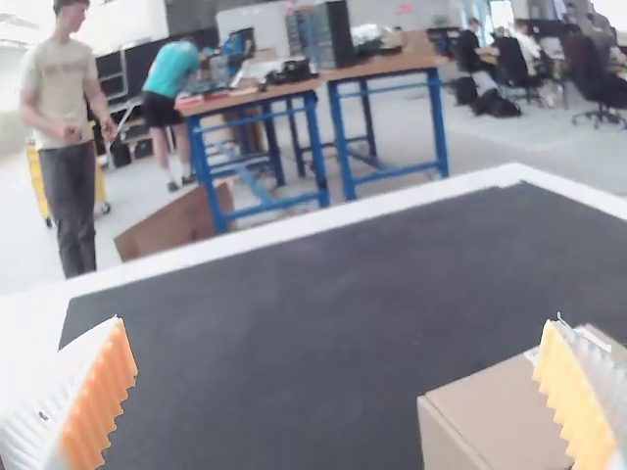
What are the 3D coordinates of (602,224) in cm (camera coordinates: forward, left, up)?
(86.1, -47.4, 3.6)

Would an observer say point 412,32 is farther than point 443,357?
Yes

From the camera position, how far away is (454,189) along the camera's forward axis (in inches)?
47.12

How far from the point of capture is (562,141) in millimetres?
4895

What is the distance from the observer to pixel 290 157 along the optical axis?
5.14 metres

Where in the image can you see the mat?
(323, 313)

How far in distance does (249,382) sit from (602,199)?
0.79 m

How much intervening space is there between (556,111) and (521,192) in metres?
6.17

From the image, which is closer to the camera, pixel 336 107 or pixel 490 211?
pixel 490 211

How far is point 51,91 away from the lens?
235.0cm

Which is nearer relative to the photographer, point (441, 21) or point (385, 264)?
point (385, 264)

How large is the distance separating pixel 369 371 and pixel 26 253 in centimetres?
455.0

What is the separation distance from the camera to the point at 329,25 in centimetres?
297.6

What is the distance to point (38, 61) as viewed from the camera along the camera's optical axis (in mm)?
2243

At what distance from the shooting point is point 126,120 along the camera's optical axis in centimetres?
715.7

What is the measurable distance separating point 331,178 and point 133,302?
11.250 feet

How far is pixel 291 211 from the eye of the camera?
3598 mm

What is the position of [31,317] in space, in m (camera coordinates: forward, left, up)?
(0.866, 0.584, -0.139)
